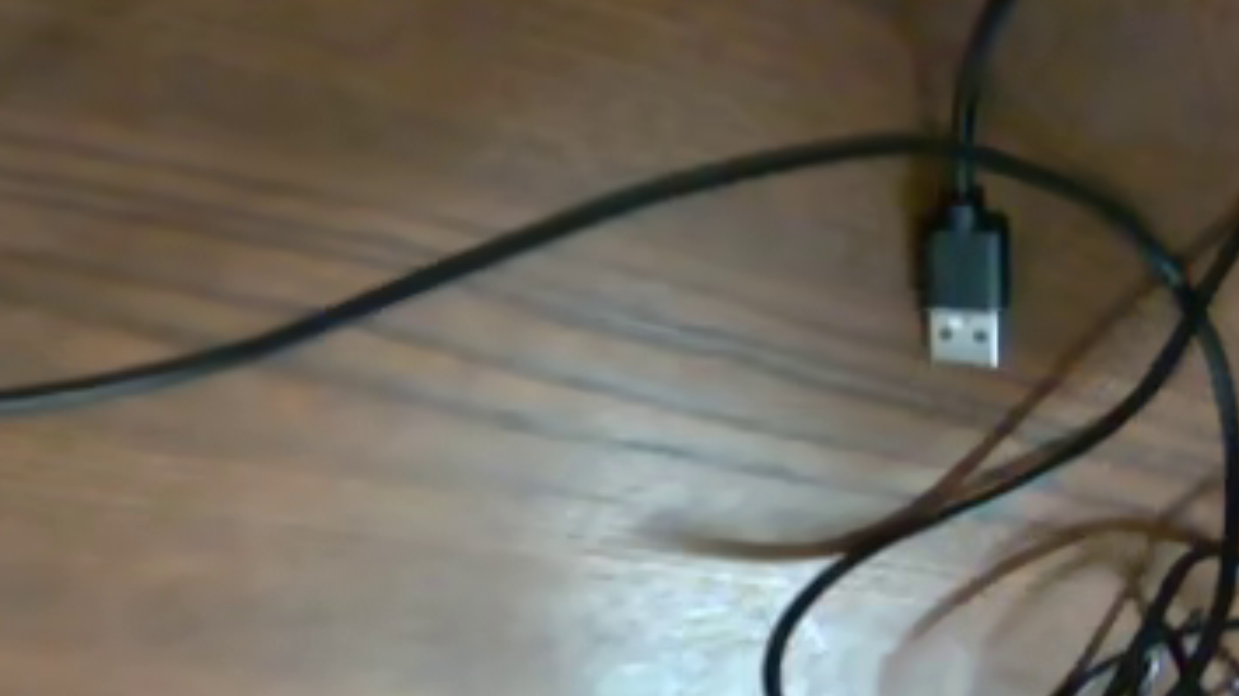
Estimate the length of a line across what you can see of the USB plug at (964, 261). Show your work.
True size: about 3.8 cm
Opposite edges: (964, 166), (964, 365)
Apparent size = 365 - 166 = 199 px
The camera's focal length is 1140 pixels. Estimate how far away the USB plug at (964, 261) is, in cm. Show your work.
Distance = focal length * true size / apparent size = 1140 * 3.8 / 199 = 21.8 cm
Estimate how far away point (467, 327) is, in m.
0.191
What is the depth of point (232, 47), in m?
0.161
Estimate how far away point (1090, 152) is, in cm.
20.3
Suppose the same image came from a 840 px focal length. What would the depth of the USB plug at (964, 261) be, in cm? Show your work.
Distance = focal length * true size / apparent size = 840 * 3.8 / 199 = 16.0 cm
